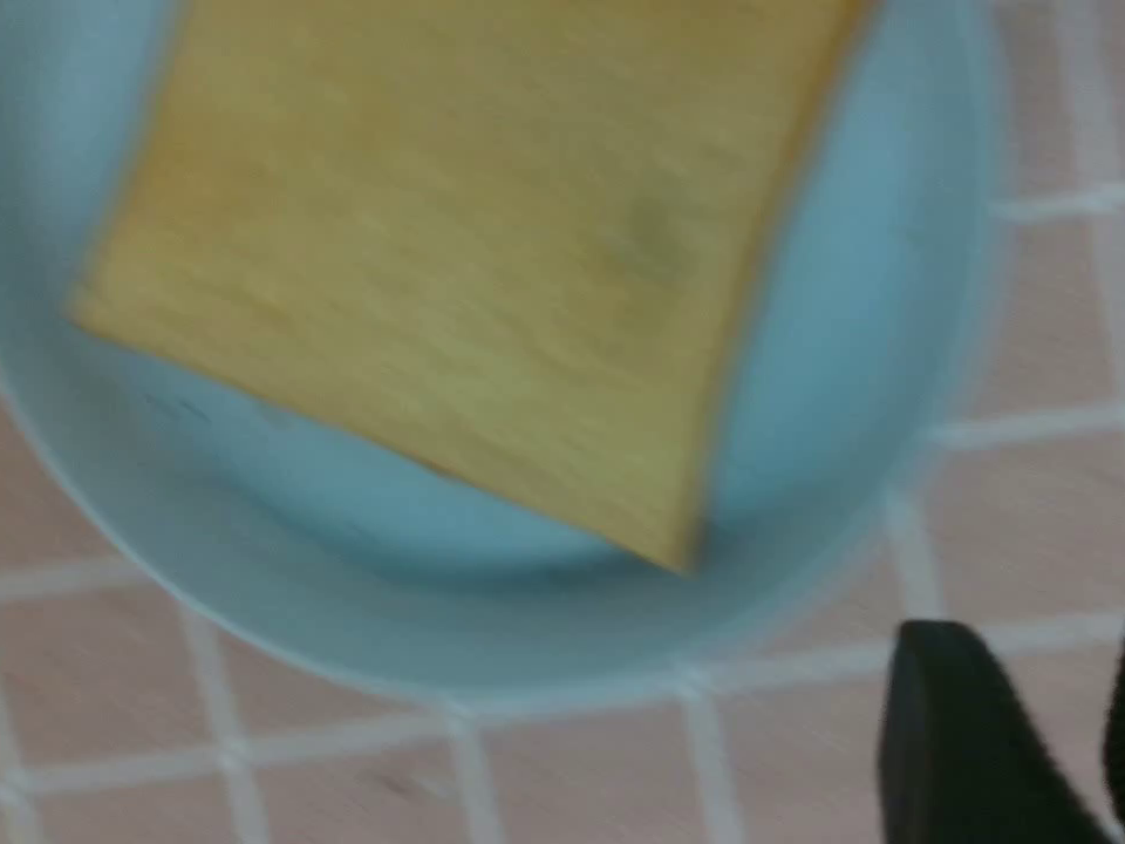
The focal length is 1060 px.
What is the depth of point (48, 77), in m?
0.205
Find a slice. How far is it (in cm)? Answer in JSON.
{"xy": [434, 242], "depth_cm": 18.7}
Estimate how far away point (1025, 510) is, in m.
0.212
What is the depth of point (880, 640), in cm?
21.3
